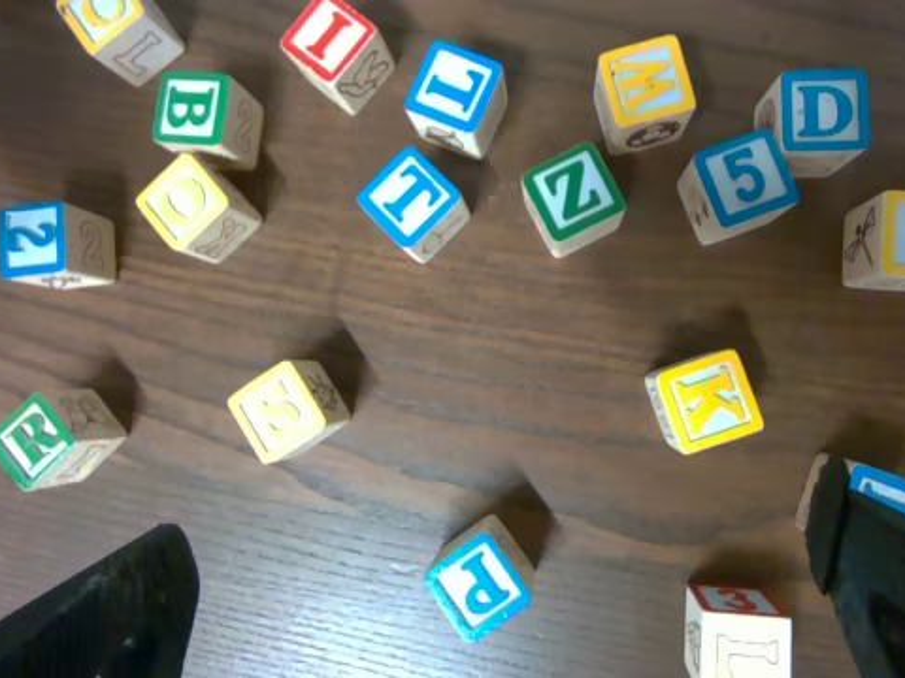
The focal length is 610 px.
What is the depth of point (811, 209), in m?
0.246
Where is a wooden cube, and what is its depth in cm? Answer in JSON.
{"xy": [61, 434], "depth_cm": 23.9}
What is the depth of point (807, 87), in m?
0.219
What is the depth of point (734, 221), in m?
0.218
